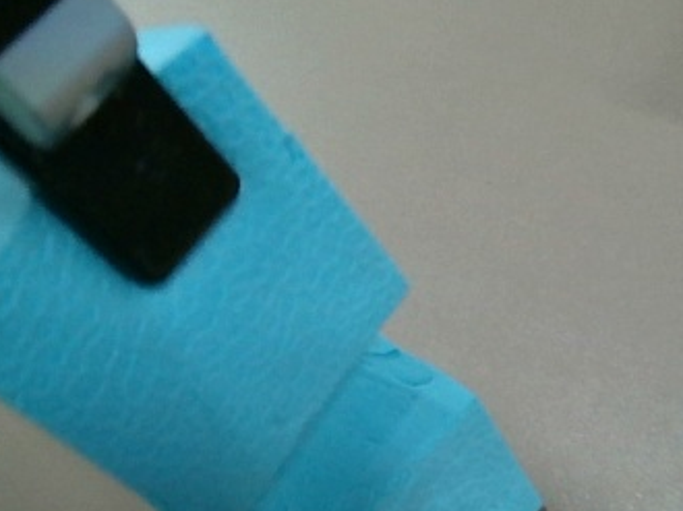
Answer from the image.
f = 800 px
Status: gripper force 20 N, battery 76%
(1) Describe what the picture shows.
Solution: A bright blue, leather-textured object made of overlapping flat pieces is seen close up over a plain greyish-beige surface, with a black and silver part at the upper left.
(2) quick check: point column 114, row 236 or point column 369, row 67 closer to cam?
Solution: Point column 114, row 236.
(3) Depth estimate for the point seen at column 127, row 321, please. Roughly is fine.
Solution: ~0.12 m.
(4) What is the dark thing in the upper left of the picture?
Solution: A black, rounded-corner tip, probably a gripper finger
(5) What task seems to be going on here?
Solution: The gripper seems to be handling or reaching for a blue, leather-textured object, though the exact task isn't clear.
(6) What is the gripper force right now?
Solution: The gripper force is 20 N.
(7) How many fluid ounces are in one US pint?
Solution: 16 US fluid ounces
